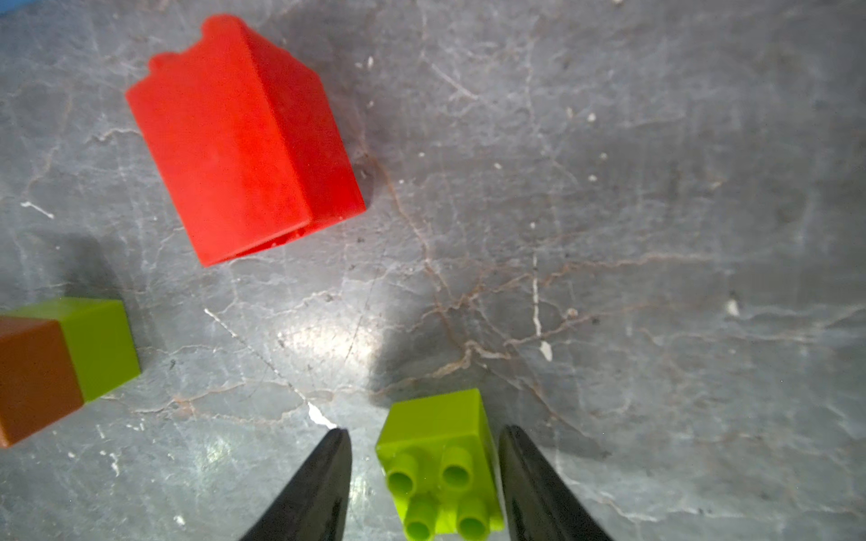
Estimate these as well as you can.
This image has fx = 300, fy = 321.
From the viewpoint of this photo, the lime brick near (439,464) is 0.09 m away.
